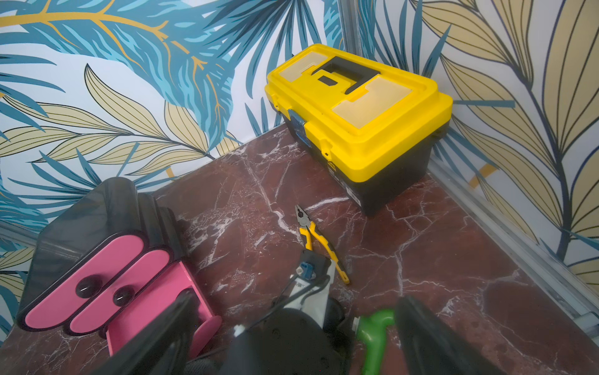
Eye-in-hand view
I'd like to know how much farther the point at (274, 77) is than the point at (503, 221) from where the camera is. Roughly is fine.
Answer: ~0.12 m.
